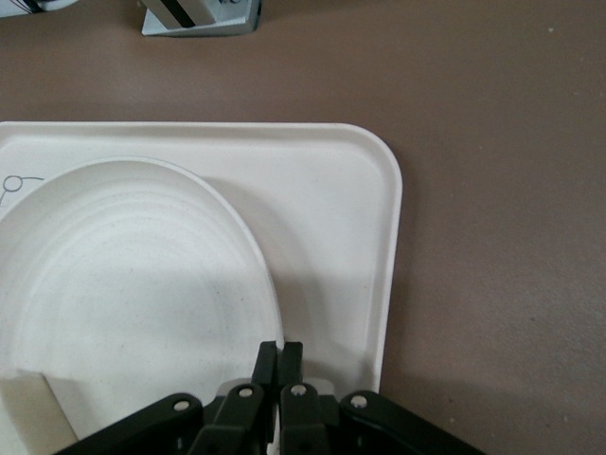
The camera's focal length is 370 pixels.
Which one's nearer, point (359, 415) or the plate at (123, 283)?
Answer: Pretty sure it's point (359, 415).
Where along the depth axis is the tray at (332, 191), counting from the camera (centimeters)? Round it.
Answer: 19 cm from the camera.
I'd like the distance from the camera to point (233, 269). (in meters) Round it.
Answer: 0.18 m, roughly.
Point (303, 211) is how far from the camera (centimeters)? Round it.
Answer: It's 19 cm away.
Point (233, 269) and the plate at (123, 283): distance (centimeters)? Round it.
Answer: About 7 cm apart.
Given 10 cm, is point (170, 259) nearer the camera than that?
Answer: No.
